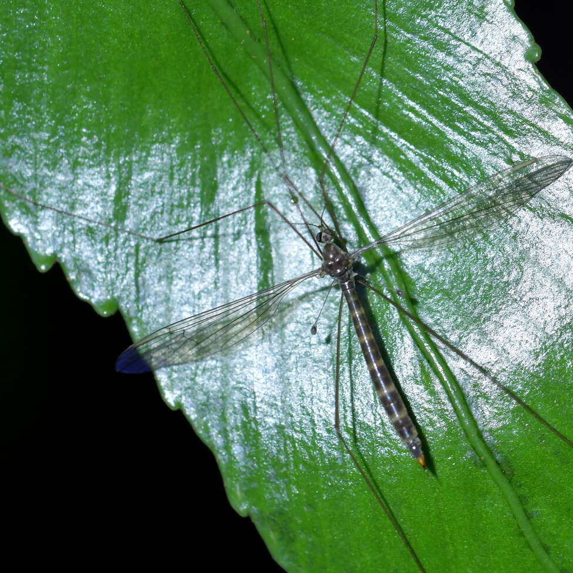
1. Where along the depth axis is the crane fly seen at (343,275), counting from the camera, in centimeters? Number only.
8
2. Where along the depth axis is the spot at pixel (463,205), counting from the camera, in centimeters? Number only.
8
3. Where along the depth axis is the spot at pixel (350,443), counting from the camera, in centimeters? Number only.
8
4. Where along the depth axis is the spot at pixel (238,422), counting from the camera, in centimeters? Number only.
8
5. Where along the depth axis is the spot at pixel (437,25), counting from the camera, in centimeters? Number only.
8
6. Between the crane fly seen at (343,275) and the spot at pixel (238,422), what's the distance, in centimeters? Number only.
1
